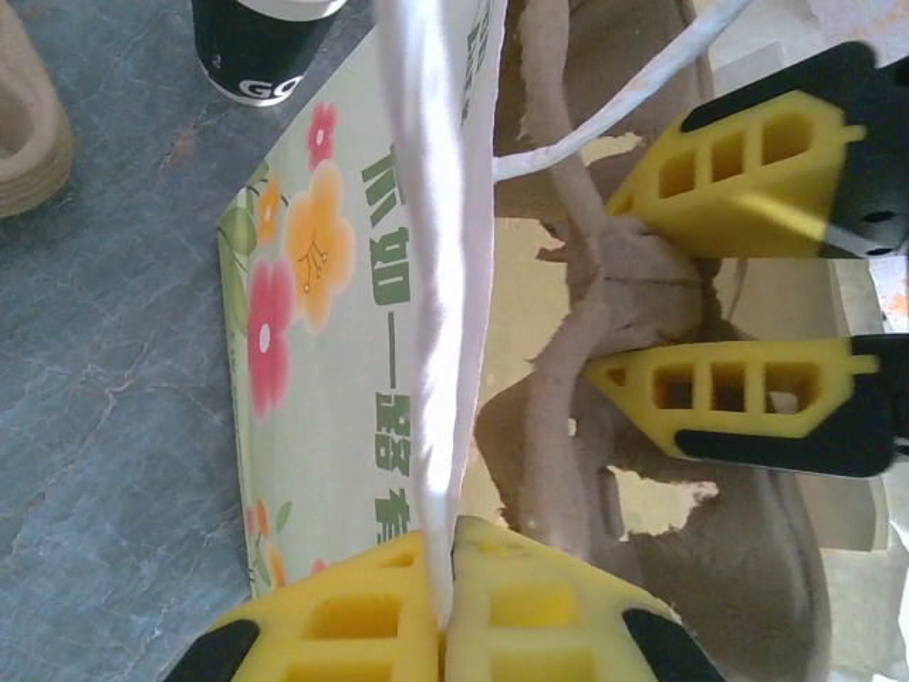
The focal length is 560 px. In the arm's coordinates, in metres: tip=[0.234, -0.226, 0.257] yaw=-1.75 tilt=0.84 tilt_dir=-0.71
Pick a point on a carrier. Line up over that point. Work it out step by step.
Carrier: pixel (597, 327)
Spot straight below the gripper: (244, 505)
Error right in the picture ≈ 0.037 m
Error up in the picture ≈ 0.043 m
Picture right, in the arm's axes = (cos(yaw), sin(yaw)) = (cos(-1.75), sin(-1.75)) = (-0.178, -0.984)
Picture up, in the arm's axes = (-sin(yaw), cos(yaw)) = (0.984, -0.178)
Move = error right × picture right + error up × picture up = 0.037 × (-0.178, -0.984) + 0.043 × (0.984, -0.178) = (0.036, -0.044) m
New position = tip + move = (0.234, -0.226) + (0.036, -0.044) = (0.270, -0.270) m
Length of the move = √(0.036² + (-0.044)²) = 0.057 m
Lined up already (within 0.02 m)? 0.057 ≥ 0.02, so no
